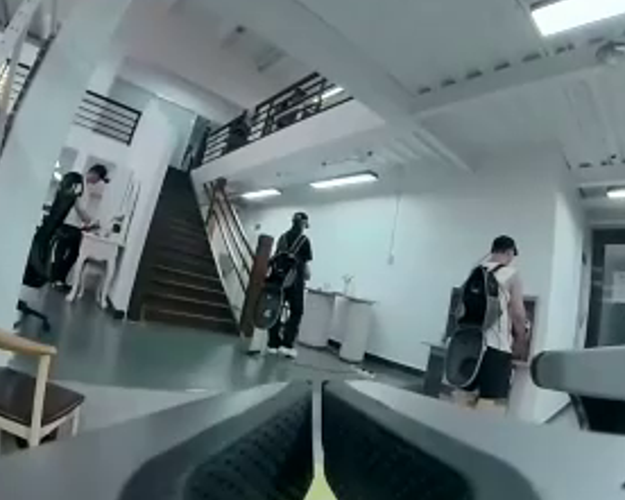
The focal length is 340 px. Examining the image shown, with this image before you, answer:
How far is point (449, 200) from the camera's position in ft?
12.169

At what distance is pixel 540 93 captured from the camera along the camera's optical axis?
233.8cm

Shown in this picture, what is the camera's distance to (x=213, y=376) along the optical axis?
2228 mm

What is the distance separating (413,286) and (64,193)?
11.333 ft

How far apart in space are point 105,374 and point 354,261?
332.6 cm

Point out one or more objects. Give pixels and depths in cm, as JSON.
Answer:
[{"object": "stairs", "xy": [182, 268], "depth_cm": 401.4}]

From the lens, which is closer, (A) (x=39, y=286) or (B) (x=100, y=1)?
(B) (x=100, y=1)

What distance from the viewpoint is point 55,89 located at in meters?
1.245

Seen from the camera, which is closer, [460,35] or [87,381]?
[87,381]

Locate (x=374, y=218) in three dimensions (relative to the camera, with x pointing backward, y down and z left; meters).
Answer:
(-4.414, -0.410, -0.815)

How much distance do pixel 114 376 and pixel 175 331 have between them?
1.565 m

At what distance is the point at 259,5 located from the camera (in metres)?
1.856

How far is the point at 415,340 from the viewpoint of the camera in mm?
3648

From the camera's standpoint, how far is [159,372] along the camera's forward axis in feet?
6.558

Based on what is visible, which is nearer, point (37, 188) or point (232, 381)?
point (37, 188)

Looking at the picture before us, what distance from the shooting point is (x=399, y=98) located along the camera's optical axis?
8.822ft

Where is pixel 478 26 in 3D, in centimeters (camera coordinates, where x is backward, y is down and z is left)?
(-184.9, -146.3, -110.9)

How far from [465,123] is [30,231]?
350.0 centimetres
